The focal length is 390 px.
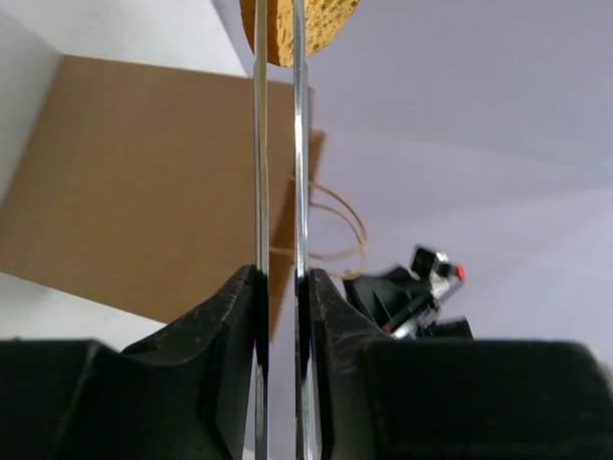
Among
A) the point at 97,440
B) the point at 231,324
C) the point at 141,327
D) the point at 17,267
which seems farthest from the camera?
the point at 141,327

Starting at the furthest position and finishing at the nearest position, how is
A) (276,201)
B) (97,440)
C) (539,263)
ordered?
(539,263), (276,201), (97,440)

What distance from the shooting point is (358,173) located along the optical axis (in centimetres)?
105.2

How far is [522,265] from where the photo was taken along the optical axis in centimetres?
93.1

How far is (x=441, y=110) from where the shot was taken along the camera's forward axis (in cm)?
90.9

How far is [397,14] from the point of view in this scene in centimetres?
68.0

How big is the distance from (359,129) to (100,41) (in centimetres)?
70.9

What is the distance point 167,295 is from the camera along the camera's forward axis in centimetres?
38.3

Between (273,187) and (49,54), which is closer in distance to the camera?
(273,187)

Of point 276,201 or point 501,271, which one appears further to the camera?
point 501,271

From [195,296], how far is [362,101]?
0.734 metres

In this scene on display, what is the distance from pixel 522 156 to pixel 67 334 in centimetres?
103.3

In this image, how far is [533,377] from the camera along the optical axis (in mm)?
32

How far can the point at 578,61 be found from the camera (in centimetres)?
68.1

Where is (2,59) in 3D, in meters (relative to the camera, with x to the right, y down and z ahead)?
(-0.312, -0.174, 0.392)

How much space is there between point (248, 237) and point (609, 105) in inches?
30.71

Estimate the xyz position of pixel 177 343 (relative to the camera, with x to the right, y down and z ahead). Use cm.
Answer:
(-2.6, 2.2, 7.7)

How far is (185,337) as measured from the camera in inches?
3.19

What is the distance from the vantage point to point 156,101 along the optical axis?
1.400ft

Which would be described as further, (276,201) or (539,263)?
(539,263)

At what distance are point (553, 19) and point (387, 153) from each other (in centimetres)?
48.6

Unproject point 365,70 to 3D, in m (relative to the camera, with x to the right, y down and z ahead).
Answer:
(0.125, -0.341, 0.844)

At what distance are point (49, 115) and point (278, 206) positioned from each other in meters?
0.297
